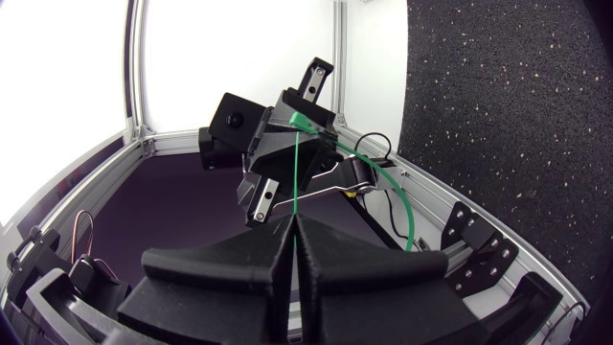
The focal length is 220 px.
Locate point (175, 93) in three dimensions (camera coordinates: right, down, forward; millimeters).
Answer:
(-434, -243, 664)

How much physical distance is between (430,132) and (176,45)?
80.9 cm

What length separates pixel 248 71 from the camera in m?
0.707

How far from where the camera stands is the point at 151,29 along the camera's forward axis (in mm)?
542

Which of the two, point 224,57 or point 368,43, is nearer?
point 368,43

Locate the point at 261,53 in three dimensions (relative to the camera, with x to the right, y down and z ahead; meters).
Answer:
(-0.128, -0.382, 0.693)

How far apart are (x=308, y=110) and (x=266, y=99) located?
62.9 cm

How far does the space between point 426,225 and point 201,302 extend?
51.6cm

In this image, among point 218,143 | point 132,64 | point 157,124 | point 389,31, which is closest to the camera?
point 218,143

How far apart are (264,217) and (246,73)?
0.653m

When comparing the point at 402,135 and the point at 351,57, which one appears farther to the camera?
the point at 351,57

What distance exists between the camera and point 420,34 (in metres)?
0.362

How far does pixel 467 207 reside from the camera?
11.03 inches

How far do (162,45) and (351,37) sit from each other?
0.675 metres

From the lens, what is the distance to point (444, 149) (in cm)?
35.8

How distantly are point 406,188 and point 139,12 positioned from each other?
998mm

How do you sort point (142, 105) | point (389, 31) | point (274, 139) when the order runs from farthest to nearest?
1. point (142, 105)
2. point (389, 31)
3. point (274, 139)

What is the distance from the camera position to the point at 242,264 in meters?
0.042

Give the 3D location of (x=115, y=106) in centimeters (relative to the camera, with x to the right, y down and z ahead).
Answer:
(-57.7, -17.4, 49.5)

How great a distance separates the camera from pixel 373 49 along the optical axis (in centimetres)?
56.1

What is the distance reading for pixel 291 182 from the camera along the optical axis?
17.7 cm

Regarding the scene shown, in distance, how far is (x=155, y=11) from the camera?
517mm

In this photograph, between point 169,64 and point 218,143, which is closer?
point 218,143
